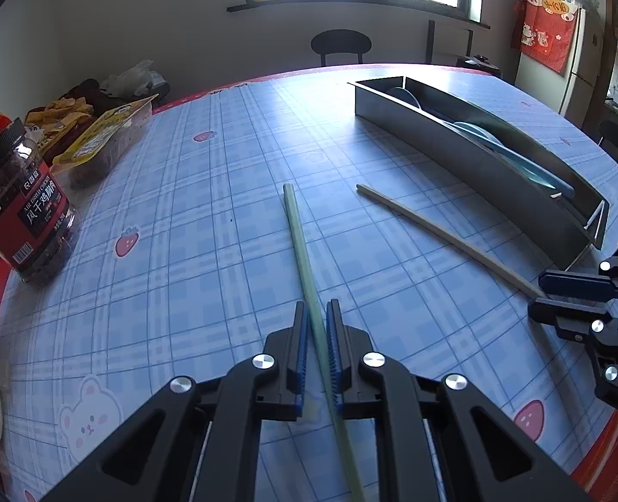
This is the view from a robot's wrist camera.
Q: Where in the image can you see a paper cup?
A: Not in frame
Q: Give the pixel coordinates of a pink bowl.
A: Not found
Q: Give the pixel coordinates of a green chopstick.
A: x=302, y=245
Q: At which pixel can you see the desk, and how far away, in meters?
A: x=179, y=228, 0.18 meters
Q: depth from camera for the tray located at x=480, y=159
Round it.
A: 0.16 meters
